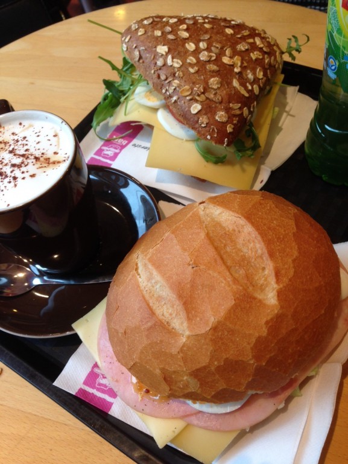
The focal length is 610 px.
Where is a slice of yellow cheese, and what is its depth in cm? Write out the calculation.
Location: (188, 152)
Edge pixels: (110, 123), (262, 152)
Size in pixels = √((262 - 110)² + (152 - 123)²) = 155 px
Real size ≈ 10.6 cm
Distance = focal length × real size / size in pixels = 610 × 10.6 / 155 = 41.7 cm
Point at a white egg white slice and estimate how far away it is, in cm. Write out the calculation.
Location: (218, 406)
Edge pixels: (190, 405), (245, 402)
Size in pixels = √((245 - 190)² + (405 - 402)²) = 55 px
Real size ≈ 2.8 cm
Distance = focal length × real size / size in pixels = 610 × 2.8 / 55 = 31.1 cm
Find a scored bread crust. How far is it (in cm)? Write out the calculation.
Location: (225, 299)
Edge pixels: (113, 350), (332, 247)
Size in pixels = √((332 - 113)² + (350 - 247)²) = 242 px
Real size ≈ 11.9 cm
Distance = focal length × real size / size in pixels = 610 × 11.9 / 242 = 30.0 cm
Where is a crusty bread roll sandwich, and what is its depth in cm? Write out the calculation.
Location: (198, 93)
Edge pixels: (124, 31), (263, 145)
Size in pixels = √((263 - 124)² + (145 - 31)²) = 180 px
Real size ≈ 12.3 cm
Distance = focal length × real size / size in pixels = 610 × 12.3 / 180 = 41.7 cm
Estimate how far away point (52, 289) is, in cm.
35.8
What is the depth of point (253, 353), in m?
0.29
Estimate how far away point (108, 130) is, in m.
0.46
